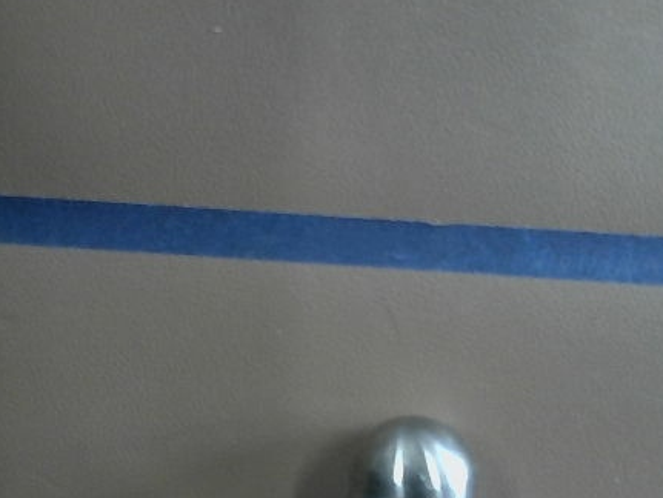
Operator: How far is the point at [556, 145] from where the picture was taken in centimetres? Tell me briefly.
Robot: The z-distance from the camera to the point at [556, 145] is 14.1 centimetres.
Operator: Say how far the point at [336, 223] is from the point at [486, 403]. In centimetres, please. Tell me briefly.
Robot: The 3D distance between the point at [336, 223] and the point at [486, 403] comes to 4.9 centimetres.
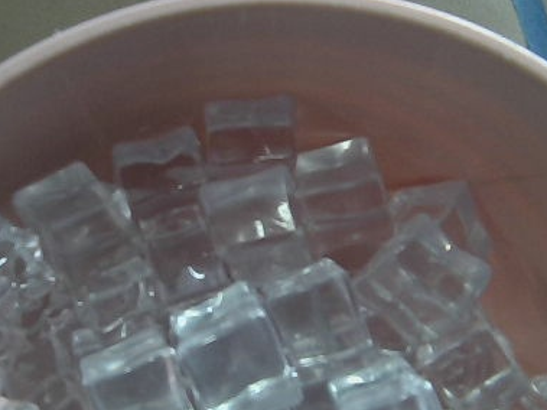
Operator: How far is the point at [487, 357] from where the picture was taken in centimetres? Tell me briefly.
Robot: The z-distance from the camera to the point at [487, 357] is 18.0 centimetres.
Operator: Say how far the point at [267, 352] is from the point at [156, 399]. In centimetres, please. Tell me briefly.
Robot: The 3D distance between the point at [267, 352] and the point at [156, 399] comes to 3.1 centimetres.
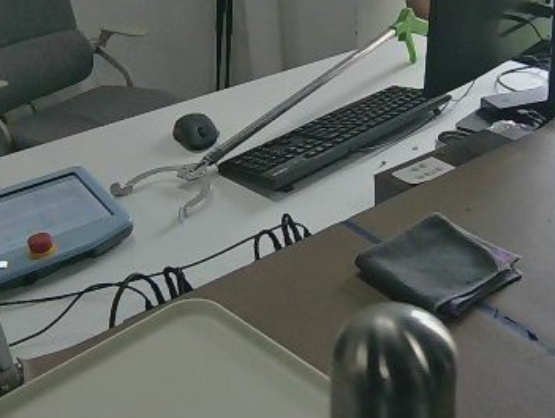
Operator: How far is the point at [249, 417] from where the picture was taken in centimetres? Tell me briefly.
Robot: The z-distance from the camera to the point at [249, 417] is 59.0 centimetres.
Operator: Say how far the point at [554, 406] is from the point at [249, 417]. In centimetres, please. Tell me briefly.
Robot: The 3D distance between the point at [554, 406] and the point at [249, 417] comes to 24.0 centimetres.
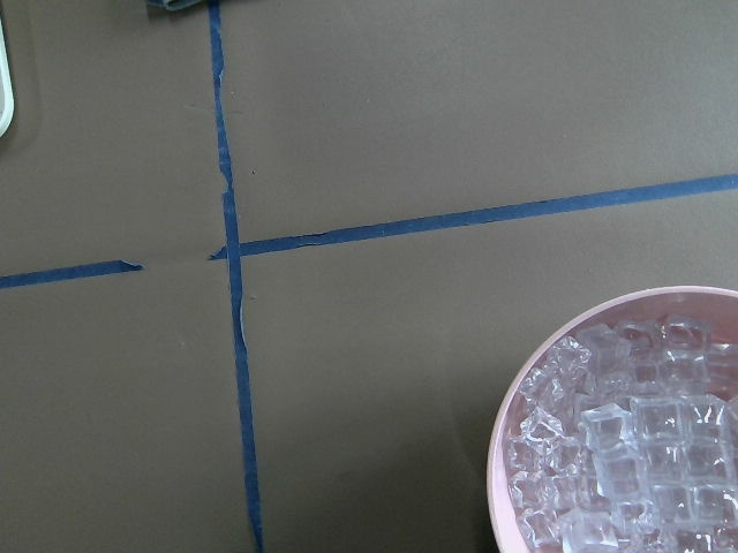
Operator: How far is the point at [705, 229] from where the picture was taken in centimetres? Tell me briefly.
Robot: The z-distance from the camera to the point at [705, 229] is 36.4 centimetres.
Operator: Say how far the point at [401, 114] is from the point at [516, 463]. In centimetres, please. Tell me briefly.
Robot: The 3D distance between the point at [401, 114] and the point at [516, 463] comes to 25.5 centimetres.
